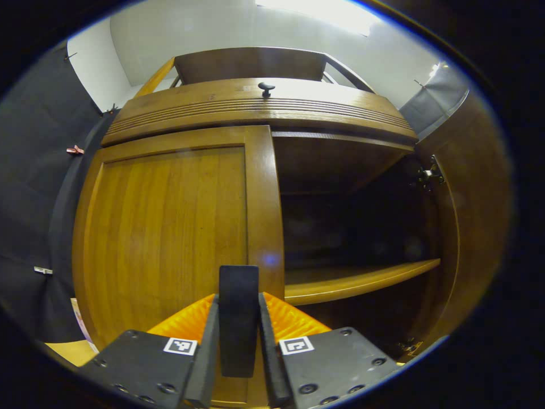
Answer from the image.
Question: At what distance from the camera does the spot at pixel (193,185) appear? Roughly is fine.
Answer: 18 cm

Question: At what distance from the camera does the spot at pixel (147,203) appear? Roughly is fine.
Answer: 17 cm

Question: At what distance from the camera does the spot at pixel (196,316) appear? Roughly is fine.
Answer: 9 cm

